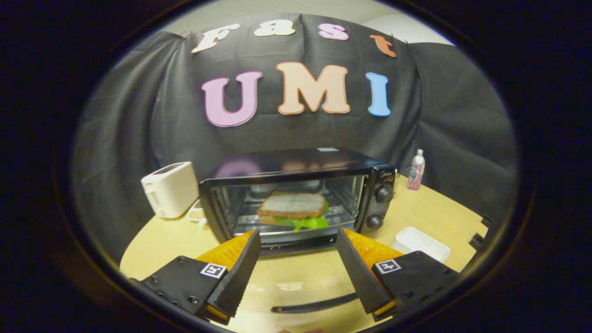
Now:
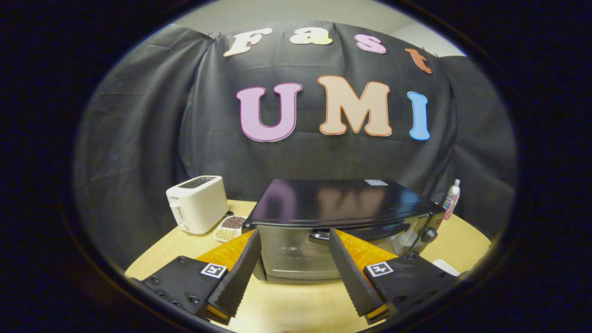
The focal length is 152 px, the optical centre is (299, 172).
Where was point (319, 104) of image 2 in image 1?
[278, 88]
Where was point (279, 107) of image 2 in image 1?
[240, 93]
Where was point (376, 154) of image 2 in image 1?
[336, 130]
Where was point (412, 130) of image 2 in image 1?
[371, 107]
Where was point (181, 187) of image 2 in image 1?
[155, 174]
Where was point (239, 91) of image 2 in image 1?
[204, 83]
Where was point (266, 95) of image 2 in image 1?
[229, 84]
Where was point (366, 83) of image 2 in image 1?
[324, 66]
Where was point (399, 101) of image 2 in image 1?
[359, 82]
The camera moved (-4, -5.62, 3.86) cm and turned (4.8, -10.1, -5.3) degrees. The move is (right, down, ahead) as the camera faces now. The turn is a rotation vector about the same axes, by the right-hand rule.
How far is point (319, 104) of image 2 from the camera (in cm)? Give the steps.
Match in image 1: (278, 88)
Lens distortion: too large to triangulate
Depth by eye ≈ 59.6 cm
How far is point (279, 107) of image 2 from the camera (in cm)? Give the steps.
Match in image 1: (240, 93)
Lens distortion: too large to triangulate
Depth by eye ≈ 61.1 cm
